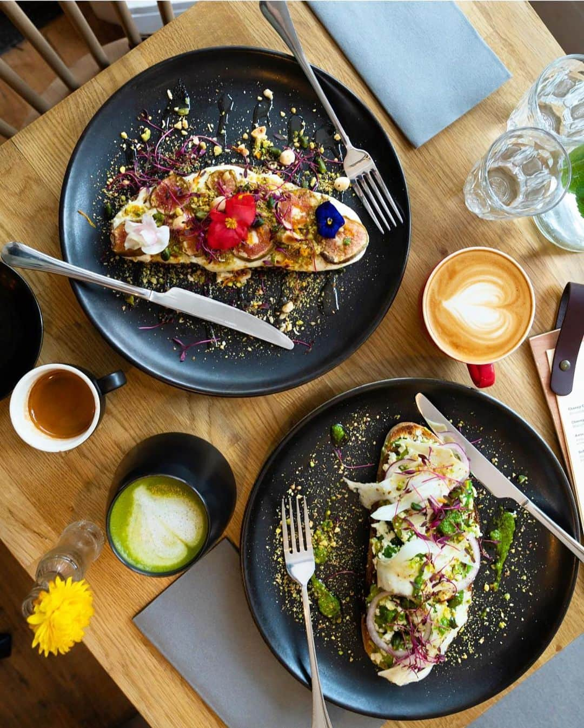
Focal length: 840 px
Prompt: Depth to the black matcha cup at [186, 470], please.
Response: 23.2 inches

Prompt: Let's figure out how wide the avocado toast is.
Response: 3.3 inches

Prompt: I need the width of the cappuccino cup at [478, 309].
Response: 3.4 inches

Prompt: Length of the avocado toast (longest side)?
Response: 7.6 inches

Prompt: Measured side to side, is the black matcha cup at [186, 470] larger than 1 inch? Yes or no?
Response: Yes

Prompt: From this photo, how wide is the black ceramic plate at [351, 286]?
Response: 10.5 inches

